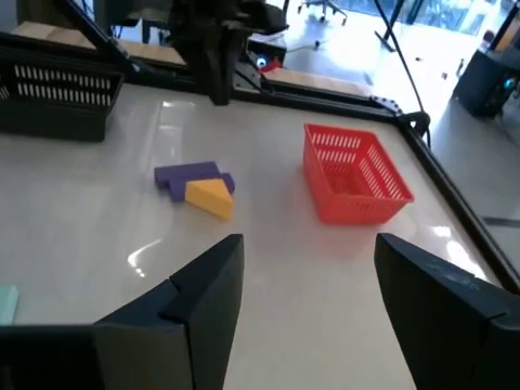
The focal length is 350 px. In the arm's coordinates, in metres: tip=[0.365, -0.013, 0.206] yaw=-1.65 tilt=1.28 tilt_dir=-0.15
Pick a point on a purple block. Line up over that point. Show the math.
Purple block: pixel (177, 183)
Spot straight below the gripper: below the image
Gap right in the image ≈ -0.094 m
Gap up in the image ≈ 0.243 m
Image right, in the arm's axes = (cos(yaw), sin(yaw)) = (cos(-1.65), sin(-1.65)) = (-0.079, -0.997)
Image up, in the arm's axes = (-sin(yaw), cos(yaw)) = (0.997, -0.079)
Move = gap right × image right + gap up × image up = -0.094 × (-0.079, -0.997) + 0.243 × (0.997, -0.079) = (0.250, 0.075) m
Goal = tip + move = (0.365, -0.013) + (0.250, 0.075) = (0.615, 0.062) m
Distance to move = √(0.250² + 0.075²) = 0.261 m
Already lined up (within 0.02 m)? 0.261 ≥ 0.02, so no
